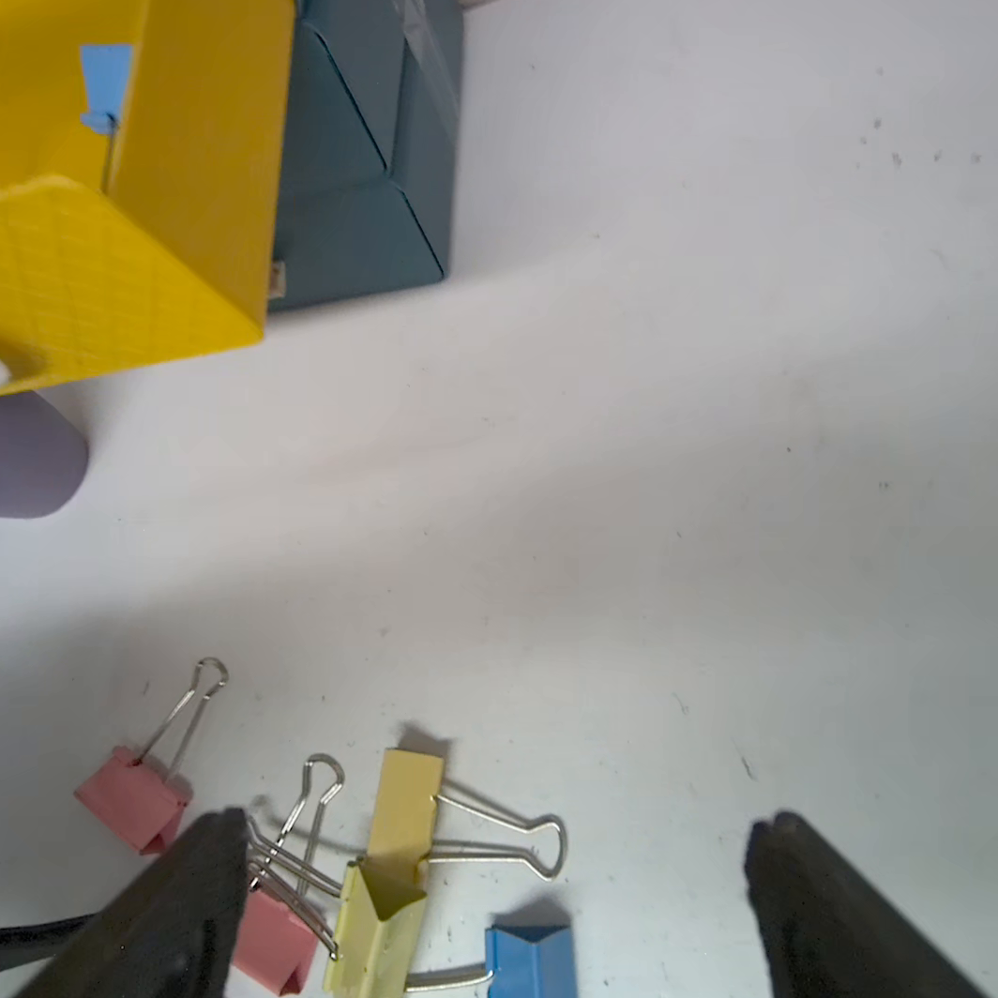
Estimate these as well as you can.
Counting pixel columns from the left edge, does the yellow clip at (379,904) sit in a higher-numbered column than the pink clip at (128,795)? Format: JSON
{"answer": "yes"}
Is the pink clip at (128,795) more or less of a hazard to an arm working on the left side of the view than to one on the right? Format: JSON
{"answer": "more"}
